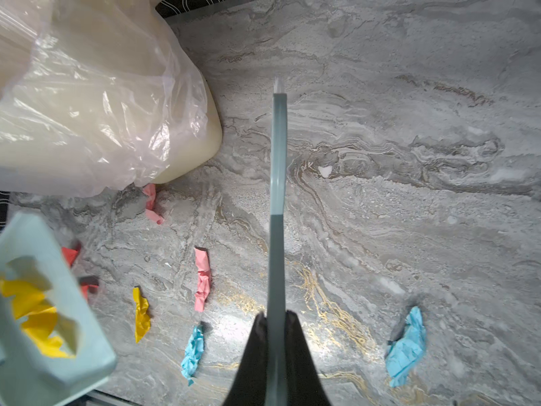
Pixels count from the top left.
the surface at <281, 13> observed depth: 39.7 centimeters
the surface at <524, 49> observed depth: 28.4 centimeters
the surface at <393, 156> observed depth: 32.5 centimeters
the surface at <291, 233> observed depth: 36.5 centimeters
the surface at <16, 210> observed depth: 59.7 centimeters
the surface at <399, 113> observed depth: 32.6 centimeters
